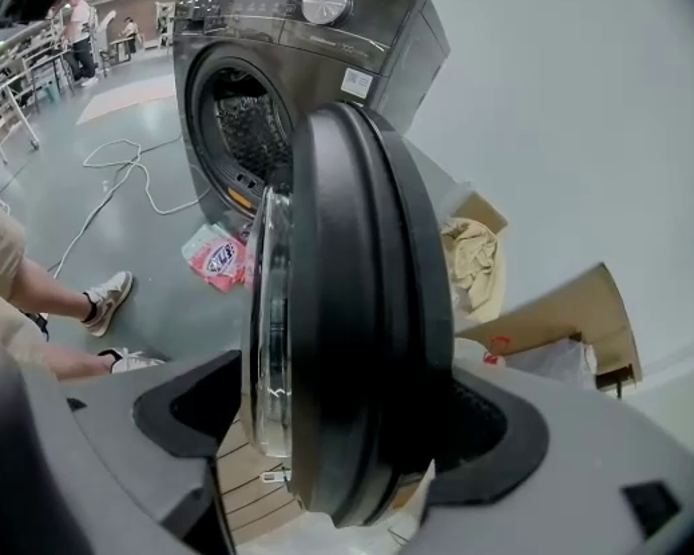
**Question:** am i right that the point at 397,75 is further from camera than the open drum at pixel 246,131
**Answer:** nope

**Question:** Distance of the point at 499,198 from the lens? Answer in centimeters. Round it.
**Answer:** about 68cm

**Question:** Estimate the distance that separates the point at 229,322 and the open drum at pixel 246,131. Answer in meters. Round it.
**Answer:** about 0.71m

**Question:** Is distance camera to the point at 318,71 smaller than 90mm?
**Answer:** nope

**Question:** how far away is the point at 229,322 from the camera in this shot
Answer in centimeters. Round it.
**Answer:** about 65cm

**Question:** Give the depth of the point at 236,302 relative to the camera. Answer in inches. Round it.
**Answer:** about 27in

